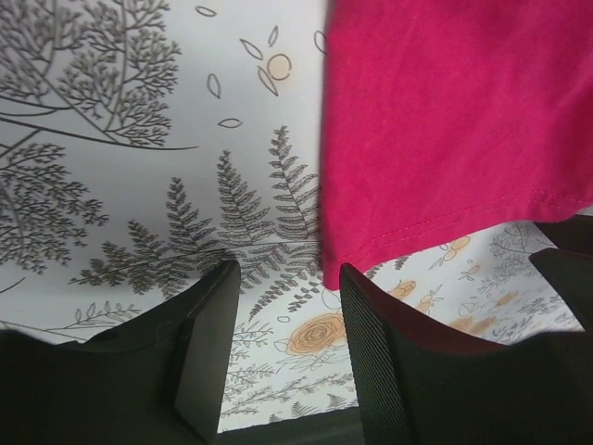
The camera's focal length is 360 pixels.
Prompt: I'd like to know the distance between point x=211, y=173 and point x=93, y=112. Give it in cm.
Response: 3.8 cm

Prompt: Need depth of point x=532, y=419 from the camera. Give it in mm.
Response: 35 mm

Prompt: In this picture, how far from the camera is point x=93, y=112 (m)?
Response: 0.093 m

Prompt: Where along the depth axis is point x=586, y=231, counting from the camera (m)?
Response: 0.208 m

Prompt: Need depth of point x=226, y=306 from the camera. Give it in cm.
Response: 12.4 cm

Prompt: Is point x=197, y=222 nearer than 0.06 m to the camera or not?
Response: no

